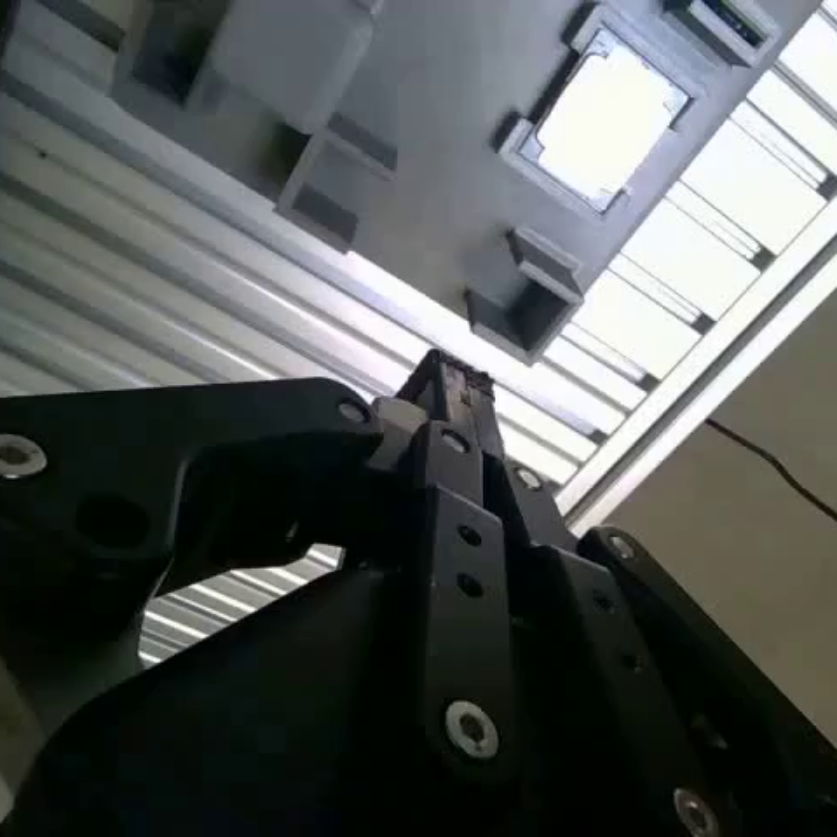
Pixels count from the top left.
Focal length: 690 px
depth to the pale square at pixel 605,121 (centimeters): 27.0
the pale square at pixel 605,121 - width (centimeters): 4.3
